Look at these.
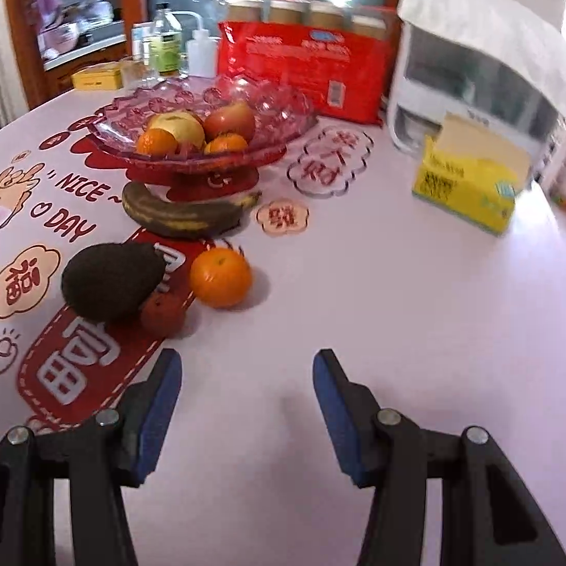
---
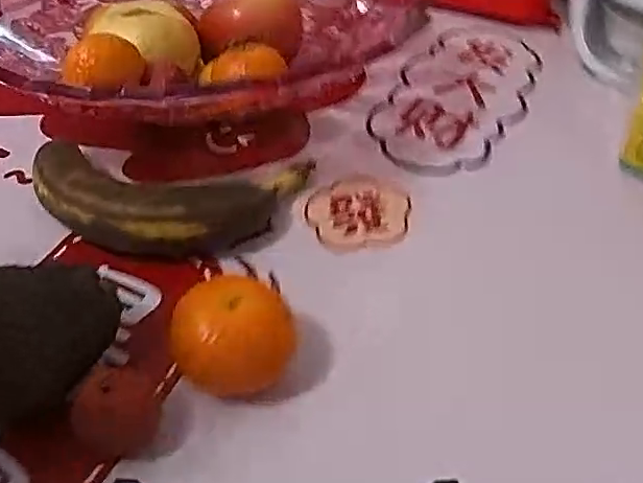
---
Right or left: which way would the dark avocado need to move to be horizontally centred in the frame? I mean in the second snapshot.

right

